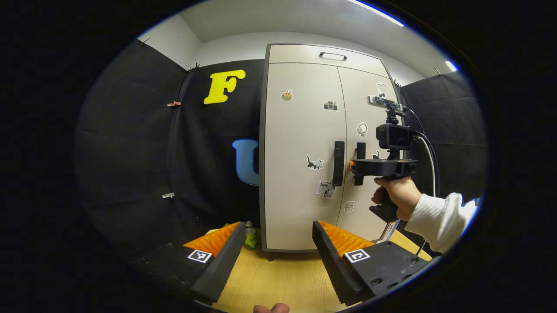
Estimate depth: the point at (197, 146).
81.1 cm.
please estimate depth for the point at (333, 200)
42.2 cm.
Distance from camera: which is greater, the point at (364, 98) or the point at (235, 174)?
The point at (235, 174).
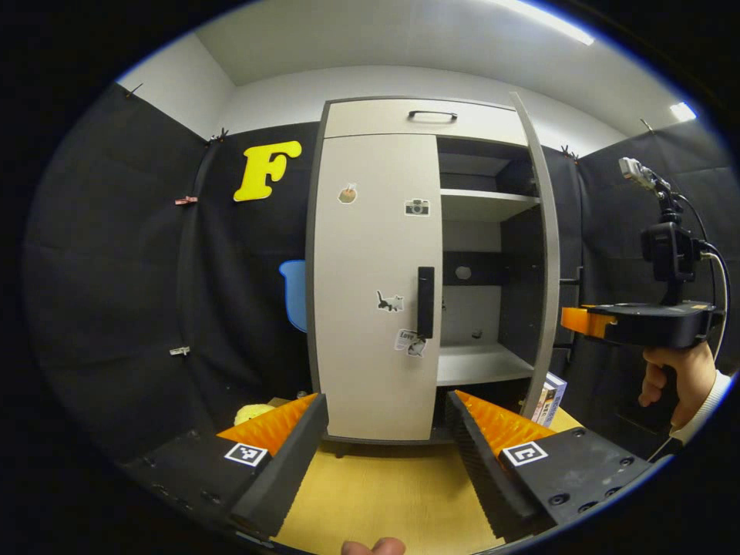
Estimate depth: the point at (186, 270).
84.7 cm.
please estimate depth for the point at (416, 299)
47.3 cm.
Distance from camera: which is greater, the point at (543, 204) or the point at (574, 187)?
The point at (574, 187).
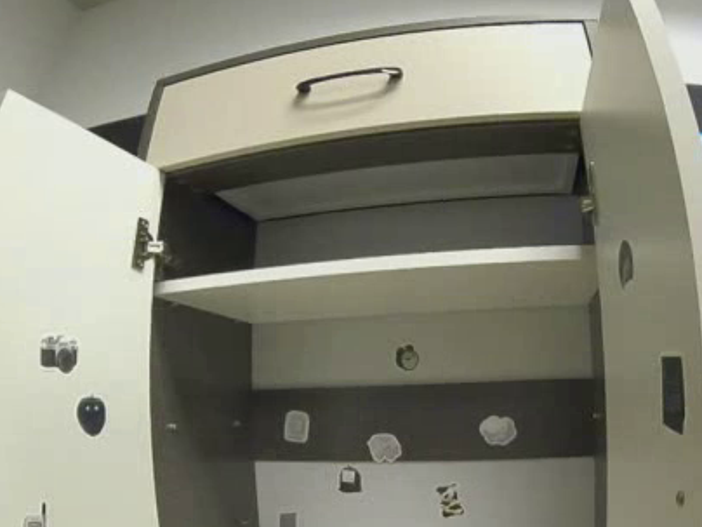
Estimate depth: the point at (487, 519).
31.4 cm.
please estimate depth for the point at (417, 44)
27.0 cm.
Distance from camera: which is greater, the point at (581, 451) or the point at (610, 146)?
The point at (581, 451).
